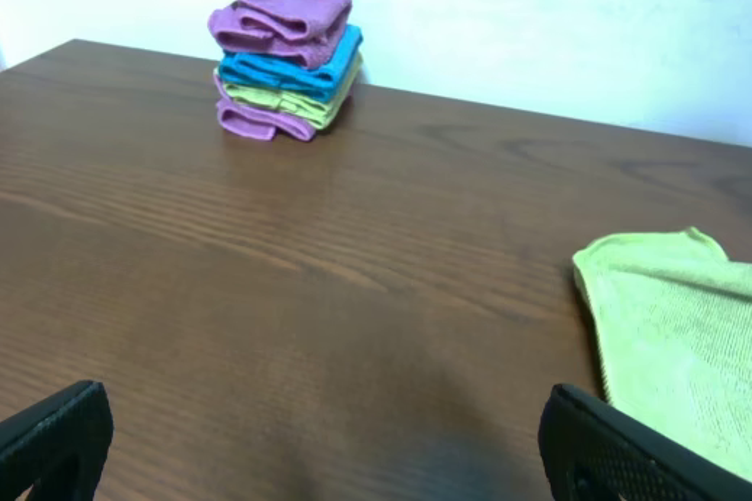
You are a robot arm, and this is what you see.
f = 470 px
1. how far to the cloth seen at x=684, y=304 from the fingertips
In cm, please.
35.2 cm
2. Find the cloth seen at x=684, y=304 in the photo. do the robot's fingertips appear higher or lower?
lower
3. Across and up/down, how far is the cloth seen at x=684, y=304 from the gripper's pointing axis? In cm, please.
right: 25.9 cm; down: 11.4 cm
